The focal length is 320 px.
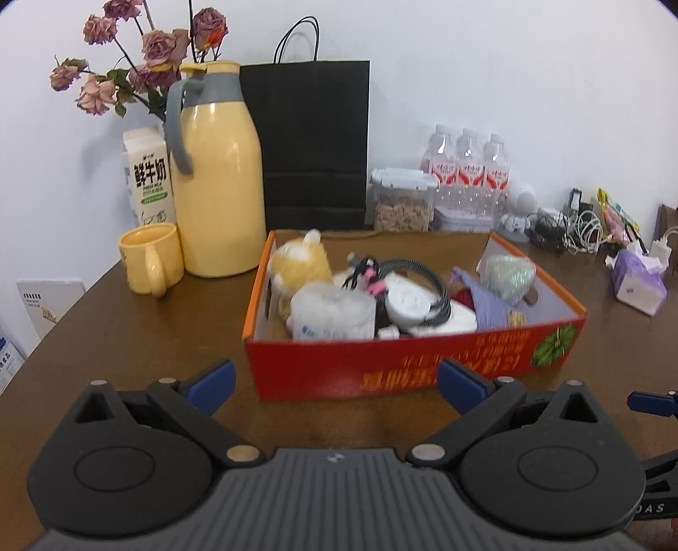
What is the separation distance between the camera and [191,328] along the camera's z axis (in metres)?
0.340

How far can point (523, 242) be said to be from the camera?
25.00 inches

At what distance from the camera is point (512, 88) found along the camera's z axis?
52.9cm

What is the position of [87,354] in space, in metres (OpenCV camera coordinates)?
(-0.295, 0.085, 0.281)

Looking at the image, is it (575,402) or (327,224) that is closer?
(575,402)

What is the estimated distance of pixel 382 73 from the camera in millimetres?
531

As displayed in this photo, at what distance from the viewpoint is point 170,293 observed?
40.8 centimetres

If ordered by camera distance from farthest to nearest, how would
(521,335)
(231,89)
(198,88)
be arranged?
(231,89) → (198,88) → (521,335)

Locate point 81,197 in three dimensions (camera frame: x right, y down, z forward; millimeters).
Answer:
(-682, -228, 615)

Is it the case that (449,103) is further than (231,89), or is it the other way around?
(449,103)

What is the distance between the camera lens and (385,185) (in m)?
0.508

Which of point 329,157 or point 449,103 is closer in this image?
point 329,157

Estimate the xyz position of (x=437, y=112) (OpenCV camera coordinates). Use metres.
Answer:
(0.210, -0.358, 0.569)

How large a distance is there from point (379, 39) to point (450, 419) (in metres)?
0.656

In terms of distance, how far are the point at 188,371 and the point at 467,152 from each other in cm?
63.4

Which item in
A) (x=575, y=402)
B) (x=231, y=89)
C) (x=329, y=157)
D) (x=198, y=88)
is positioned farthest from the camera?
(x=329, y=157)

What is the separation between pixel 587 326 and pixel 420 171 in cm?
41.5

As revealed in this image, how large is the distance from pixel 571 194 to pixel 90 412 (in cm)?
93.4

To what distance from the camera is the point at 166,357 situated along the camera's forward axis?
0.295 m

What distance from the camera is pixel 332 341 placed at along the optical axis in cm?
22.2

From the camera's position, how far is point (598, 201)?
24.43 inches

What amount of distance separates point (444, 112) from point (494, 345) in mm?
532

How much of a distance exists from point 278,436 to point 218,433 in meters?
0.180
